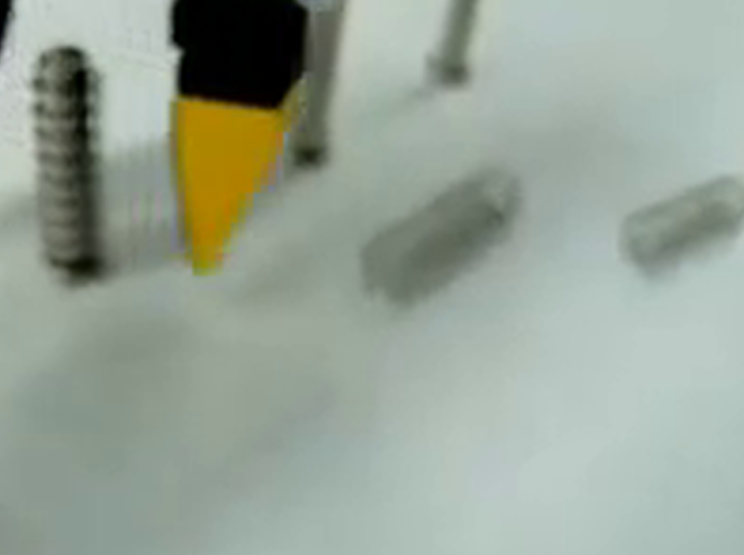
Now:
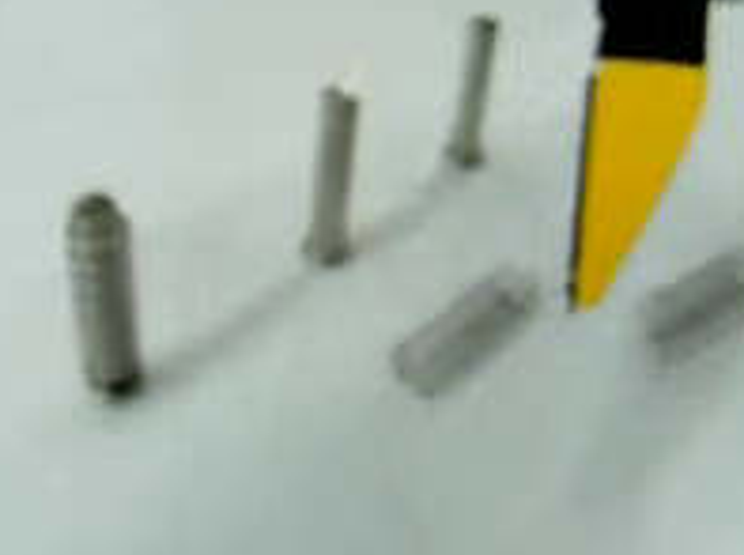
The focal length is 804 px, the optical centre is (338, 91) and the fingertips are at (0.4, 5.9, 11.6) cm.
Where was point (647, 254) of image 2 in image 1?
[626, 181]
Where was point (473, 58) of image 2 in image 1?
out of view
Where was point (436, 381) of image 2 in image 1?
[412, 287]
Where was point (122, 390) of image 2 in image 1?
[85, 269]
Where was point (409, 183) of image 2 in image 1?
[393, 90]
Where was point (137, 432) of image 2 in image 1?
[101, 313]
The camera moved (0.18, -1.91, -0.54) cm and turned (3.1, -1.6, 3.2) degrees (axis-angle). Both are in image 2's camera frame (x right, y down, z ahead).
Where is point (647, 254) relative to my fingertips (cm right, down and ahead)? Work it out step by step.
In image 1: (626, 181)
Lens distortion: too large to triangulate
Depth by eye ≈ 26.0 cm
Right of the camera ≈ 10.7 cm
Down from the camera ≈ 5.7 cm
From the fingertips = (right, down, depth) − fingertips = (10.7, 5.7, 26.0) − (0.4, 5.9, 11.6) = (10.3, -0.2, 14.4) cm
Between the fingers? no
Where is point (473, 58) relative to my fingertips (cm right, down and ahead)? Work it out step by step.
In image 1: out of view, so can't triangulate
Depth by eye ≈ 28.6 cm
Right of the camera = (x − centre x) × depth ÷ focal length = (473 − 338) × 28.6 ÷ 804 = 4.8 cm
Down from the camera = (y − centre y) × depth ÷ focal length = (58 − 91) × 28.6 ÷ 804 = -1.2 cm
From the fingertips = (right, down, depth) − fingertips = (4.8, -1.2, 28.6) − (0.4, 5.9, 11.6) = (4.4, -7.1, 17.0) cm
Between the fingers? no
